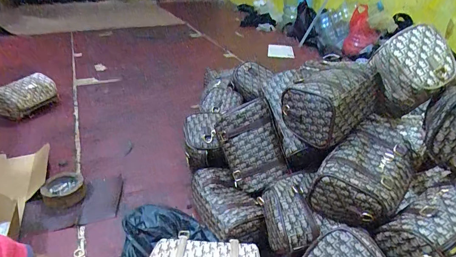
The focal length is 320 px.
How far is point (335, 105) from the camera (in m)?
0.640
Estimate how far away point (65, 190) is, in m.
0.861
